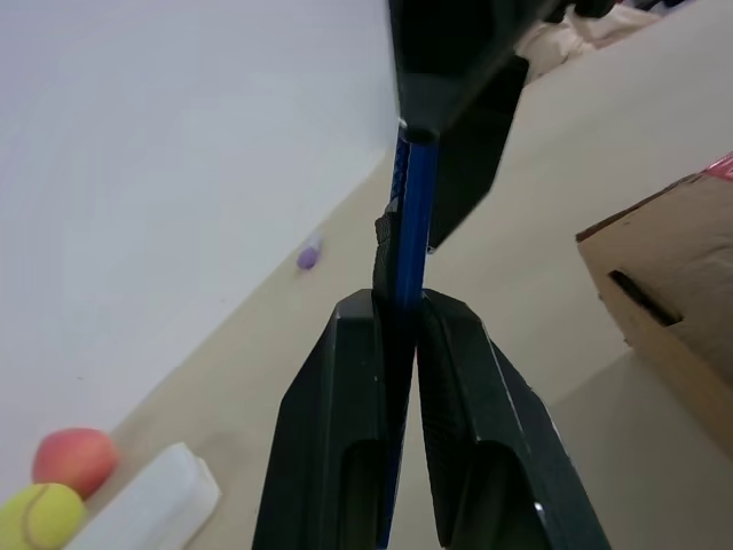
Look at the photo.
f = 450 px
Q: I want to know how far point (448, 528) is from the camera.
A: 6.9 centimeters
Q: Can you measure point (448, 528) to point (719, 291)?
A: 10.0 centimeters
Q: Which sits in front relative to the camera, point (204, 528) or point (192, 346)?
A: point (204, 528)
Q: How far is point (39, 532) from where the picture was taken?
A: 34.9 centimeters
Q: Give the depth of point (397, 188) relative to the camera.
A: 8.3 centimeters
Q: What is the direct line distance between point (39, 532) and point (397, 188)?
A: 43.1 centimeters
